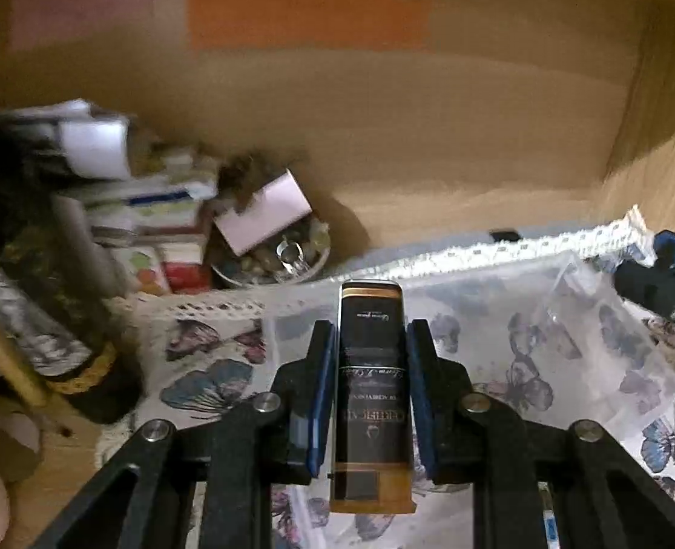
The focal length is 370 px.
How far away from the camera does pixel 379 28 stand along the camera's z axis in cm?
26.3

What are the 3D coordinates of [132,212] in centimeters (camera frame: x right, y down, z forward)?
(-13.2, -3.6, 21.1)

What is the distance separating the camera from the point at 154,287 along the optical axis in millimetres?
253

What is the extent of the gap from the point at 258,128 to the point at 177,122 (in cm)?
7.5

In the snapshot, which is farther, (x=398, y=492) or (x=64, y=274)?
(x=64, y=274)

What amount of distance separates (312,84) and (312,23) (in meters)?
0.05

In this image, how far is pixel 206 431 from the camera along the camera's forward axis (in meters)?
0.07

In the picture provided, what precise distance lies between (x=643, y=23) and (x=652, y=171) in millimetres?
201

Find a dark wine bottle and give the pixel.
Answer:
(10, 271)

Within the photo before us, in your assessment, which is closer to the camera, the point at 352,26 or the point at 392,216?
the point at 352,26

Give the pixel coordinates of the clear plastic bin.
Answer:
(555, 332)

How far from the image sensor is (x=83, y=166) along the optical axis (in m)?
0.18

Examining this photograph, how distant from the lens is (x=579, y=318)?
1.021 feet

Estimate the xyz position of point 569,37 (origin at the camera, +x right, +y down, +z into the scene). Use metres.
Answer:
(0.248, -0.252, 0.282)

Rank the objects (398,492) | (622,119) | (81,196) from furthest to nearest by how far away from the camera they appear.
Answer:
(622,119) → (81,196) → (398,492)

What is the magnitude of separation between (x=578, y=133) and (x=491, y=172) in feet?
0.45

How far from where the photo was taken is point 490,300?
0.33 m

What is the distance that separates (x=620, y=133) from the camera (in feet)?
1.22

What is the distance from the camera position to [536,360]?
279 millimetres
